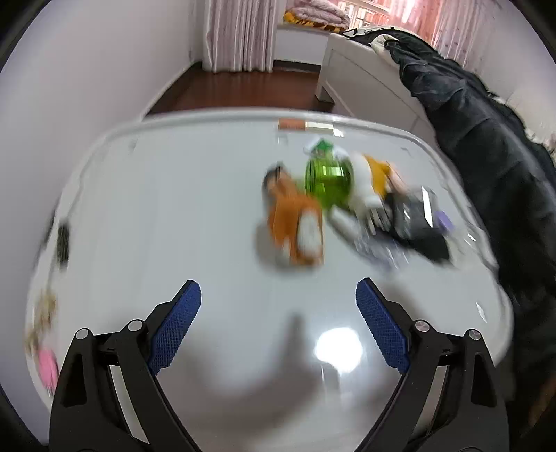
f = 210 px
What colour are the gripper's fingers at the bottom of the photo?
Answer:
Black
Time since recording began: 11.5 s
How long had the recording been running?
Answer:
11.5 s
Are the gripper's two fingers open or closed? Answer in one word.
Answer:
Open
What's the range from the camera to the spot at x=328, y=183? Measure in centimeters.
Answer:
20.1 cm.
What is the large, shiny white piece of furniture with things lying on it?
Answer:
A table
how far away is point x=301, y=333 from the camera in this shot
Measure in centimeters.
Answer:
15.1 cm.
